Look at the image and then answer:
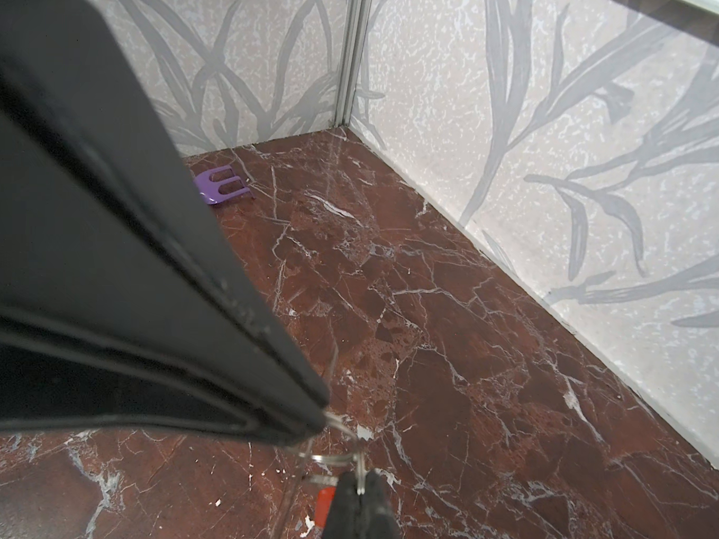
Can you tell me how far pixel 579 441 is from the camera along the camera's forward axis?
446mm

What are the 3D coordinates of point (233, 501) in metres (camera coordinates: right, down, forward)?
(-0.120, 0.207, 0.332)

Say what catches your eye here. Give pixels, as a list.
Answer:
- keys (326, 504)

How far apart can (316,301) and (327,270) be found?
5.9 cm

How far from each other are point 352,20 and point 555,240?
562mm

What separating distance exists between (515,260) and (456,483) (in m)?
0.392

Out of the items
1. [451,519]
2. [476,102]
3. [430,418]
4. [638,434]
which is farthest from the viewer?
[476,102]

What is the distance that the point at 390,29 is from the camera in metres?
0.710

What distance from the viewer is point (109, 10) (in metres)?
0.520

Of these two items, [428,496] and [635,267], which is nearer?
[428,496]

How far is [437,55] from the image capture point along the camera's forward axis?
2.127 feet

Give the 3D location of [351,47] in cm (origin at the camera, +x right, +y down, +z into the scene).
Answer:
(-1.8, -43.7, 77.2)

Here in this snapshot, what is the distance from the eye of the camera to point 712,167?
1.383 ft

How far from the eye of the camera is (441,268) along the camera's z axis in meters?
0.599

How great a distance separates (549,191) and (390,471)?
456mm

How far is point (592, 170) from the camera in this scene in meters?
0.516

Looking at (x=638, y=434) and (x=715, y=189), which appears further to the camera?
(x=638, y=434)

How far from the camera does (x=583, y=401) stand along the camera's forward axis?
0.486 metres
